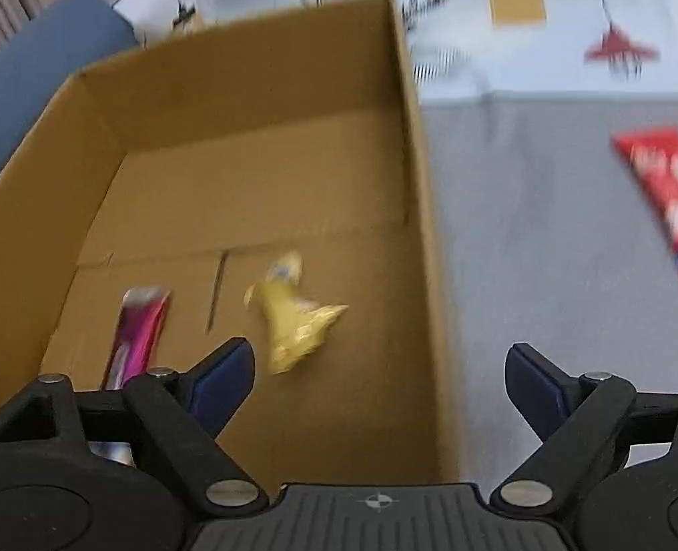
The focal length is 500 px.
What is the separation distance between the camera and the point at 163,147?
0.41m

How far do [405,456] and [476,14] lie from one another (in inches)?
18.15

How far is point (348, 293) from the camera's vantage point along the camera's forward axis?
11.45 inches

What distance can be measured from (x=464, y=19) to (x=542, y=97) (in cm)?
15.3

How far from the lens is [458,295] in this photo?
0.996 ft

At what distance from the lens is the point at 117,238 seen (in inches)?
14.74

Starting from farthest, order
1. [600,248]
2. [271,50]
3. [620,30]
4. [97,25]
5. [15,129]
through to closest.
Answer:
[97,25] → [620,30] → [15,129] → [271,50] → [600,248]

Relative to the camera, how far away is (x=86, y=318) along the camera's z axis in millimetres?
332

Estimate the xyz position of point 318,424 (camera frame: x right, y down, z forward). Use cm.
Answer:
(-1.1, 7.6, 24.7)

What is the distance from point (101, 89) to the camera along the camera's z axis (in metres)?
0.37

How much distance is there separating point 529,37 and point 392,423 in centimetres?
41.0

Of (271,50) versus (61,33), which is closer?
(271,50)

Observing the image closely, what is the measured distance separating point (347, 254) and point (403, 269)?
0.04 metres

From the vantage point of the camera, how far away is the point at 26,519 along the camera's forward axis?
4.8 centimetres

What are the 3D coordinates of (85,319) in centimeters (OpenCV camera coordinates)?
(-18.5, 3.5, 33.1)

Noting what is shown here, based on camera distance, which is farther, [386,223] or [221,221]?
[221,221]

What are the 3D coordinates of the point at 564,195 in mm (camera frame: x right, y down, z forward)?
(160, -55, 326)

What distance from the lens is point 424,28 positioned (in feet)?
1.61

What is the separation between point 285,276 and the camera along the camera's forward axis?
301 millimetres

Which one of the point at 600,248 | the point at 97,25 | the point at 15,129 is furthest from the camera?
the point at 97,25

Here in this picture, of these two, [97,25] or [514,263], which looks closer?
[514,263]

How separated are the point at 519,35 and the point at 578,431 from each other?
0.48 metres

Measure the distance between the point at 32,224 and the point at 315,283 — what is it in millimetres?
224
